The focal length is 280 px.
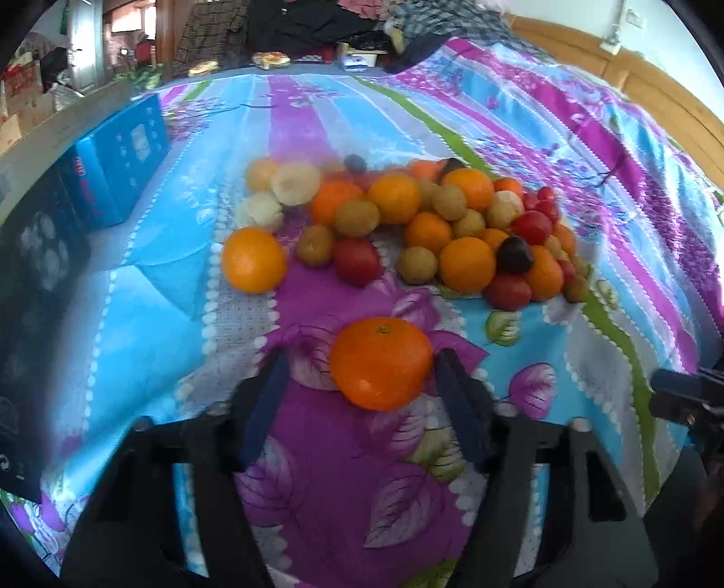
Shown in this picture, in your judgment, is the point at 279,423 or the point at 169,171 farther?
the point at 169,171

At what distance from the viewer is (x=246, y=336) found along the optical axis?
13.4cm

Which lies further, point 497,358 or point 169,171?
point 169,171

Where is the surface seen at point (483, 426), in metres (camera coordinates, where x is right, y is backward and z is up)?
(0.036, -0.067, -0.040)

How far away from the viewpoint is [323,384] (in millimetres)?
125

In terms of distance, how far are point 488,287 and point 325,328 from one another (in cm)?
10.8

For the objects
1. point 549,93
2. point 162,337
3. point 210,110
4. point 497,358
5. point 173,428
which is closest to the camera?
point 173,428

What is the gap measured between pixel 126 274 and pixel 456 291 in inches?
8.51

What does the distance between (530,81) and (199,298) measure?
81.4 cm

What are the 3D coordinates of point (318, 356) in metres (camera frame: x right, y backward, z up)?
(-0.019, -0.132, -0.034)

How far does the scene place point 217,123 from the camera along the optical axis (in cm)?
31.9

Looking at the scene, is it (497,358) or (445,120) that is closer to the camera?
(497,358)

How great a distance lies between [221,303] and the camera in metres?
0.143

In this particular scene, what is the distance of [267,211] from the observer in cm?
16.8

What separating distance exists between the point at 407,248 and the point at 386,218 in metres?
0.024

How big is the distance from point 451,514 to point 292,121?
1.449ft

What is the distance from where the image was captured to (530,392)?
0.387 ft

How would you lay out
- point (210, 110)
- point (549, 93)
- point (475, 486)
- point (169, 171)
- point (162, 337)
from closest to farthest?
point (475, 486)
point (162, 337)
point (169, 171)
point (210, 110)
point (549, 93)

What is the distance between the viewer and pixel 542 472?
0.306 feet

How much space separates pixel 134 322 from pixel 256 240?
0.088m

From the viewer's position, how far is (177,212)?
18.3 cm

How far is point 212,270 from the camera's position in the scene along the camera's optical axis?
0.155m

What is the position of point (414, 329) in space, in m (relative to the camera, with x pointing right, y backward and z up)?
(0.025, -0.118, -0.018)
